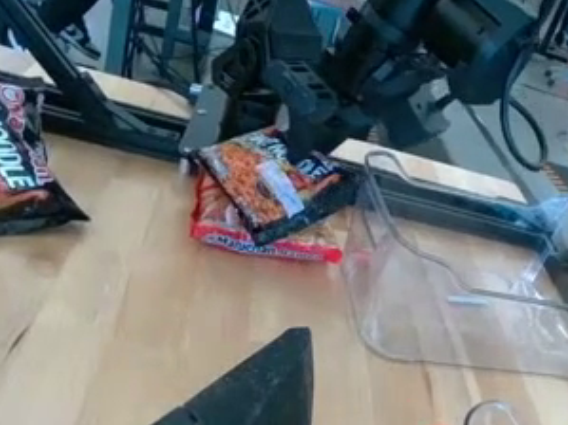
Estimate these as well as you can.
the depth at the spot at pixel (251, 251) in mm? Answer: Seen from the camera, the spot at pixel (251, 251) lies at a depth of 549 millimeters.
i need the depth for the spot at pixel (192, 344)
(in mm) Answer: The image puts the spot at pixel (192, 344) at a depth of 442 millimeters.
What is the distance between the camera and the spot at pixel (278, 184) in mm? Answer: The range from the camera to the spot at pixel (278, 184) is 547 millimeters.
